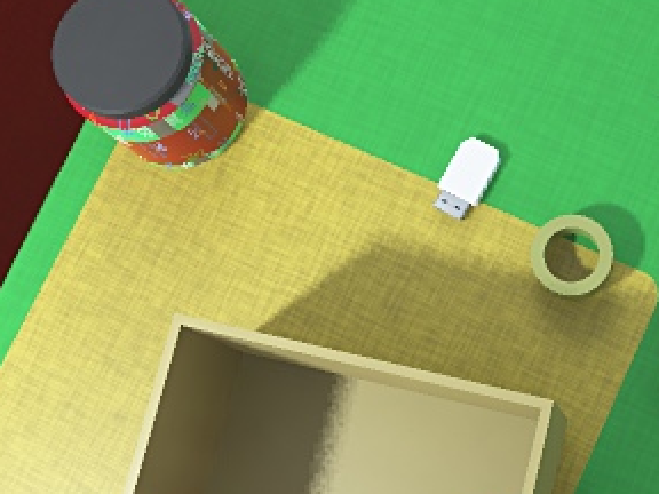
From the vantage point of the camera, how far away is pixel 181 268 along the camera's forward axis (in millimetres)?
902

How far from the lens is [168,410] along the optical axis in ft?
2.56

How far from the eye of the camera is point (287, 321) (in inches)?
34.71

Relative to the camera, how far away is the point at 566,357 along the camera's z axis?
84.1cm

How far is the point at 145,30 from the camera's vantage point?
809 mm

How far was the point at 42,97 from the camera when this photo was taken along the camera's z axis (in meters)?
1.50

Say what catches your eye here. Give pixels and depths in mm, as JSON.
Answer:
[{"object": "jar", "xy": [149, 74], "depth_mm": 803}]
